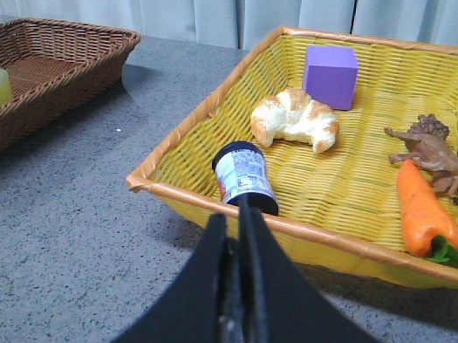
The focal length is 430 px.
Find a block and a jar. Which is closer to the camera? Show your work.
Block: at (329, 76), depth: about 51.9 cm
Jar: at (244, 176), depth: about 35.1 cm
Comparison: 35.1 < 51.9
Answer: jar
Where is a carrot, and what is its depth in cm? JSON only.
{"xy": [423, 207], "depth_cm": 33.7}
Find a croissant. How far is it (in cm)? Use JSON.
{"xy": [294, 119], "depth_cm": 47.1}
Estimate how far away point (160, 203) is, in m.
0.405
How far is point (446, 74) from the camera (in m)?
0.562
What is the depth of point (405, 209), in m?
0.353
